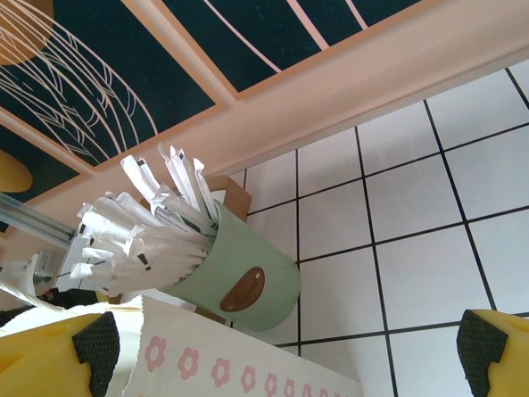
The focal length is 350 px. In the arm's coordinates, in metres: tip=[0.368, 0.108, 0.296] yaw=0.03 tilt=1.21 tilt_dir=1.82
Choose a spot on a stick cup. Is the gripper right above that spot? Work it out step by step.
Stick cup: pixel (235, 282)
Spot straight below the gripper: below the picture
Error right in the picture: about -0.157 m
Error up in the picture: about 0.128 m
Picture right, in the arm's axes = (cos(yaw), sin(yaw)) = (cos(0.03), sin(0.03)) = (1.000, 0.030)
Picture up, in the arm's axes = (-sin(yaw), cos(yaw)) = (-0.030, 1.000)
Move = error right * picture right + error up * picture up = -0.157 * (1.000, 0.030) + 0.128 * (-0.030, 1.000) = (-0.161, 0.123) m
Target = tip + move = (0.368, 0.108) + (-0.161, 0.123) = (0.207, 0.231) m
Distance to move = sqrt((-0.161)^2 + 0.123^2) = 0.203 m
Lined up (within 0.02 m)? 0.203 >= 0.02, so no
